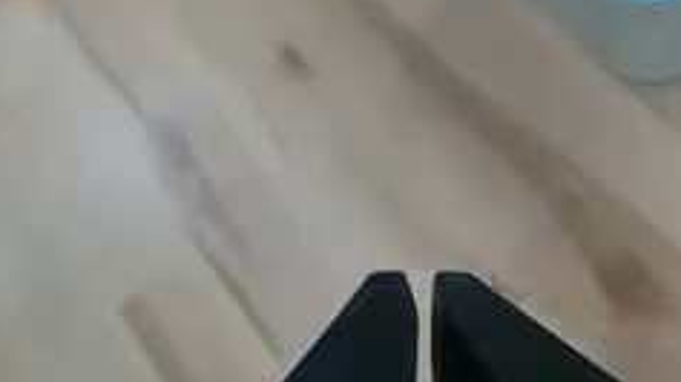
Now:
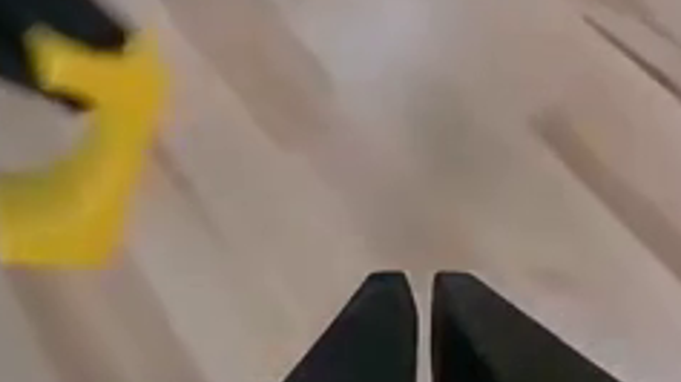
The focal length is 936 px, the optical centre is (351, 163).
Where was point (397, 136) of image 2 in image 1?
[8, 300]
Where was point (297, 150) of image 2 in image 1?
out of view
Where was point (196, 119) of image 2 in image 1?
out of view
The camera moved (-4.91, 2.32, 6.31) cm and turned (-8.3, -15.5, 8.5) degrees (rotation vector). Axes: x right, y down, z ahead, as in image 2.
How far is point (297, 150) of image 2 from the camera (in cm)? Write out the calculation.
In image 1: out of view, so can't triangulate
Depth by eye ≈ 41.2 cm
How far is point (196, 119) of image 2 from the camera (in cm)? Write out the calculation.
In image 1: out of view, so can't triangulate
Depth by eye ≈ 45.0 cm
